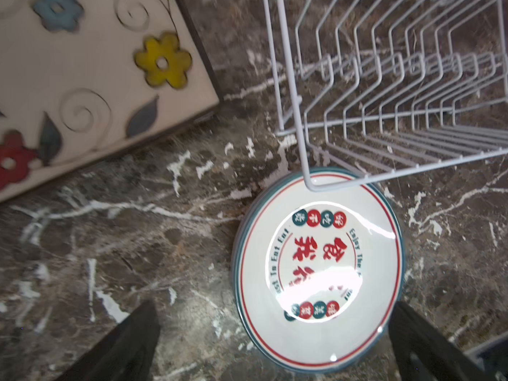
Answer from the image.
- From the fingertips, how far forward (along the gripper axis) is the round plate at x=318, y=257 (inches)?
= 6
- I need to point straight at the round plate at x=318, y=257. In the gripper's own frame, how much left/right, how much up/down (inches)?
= 2 right, 4 down
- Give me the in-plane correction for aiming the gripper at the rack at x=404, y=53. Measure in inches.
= 7 right, 3 up
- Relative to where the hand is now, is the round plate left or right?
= right
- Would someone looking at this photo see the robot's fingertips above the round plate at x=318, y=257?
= no
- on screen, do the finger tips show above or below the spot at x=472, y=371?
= above
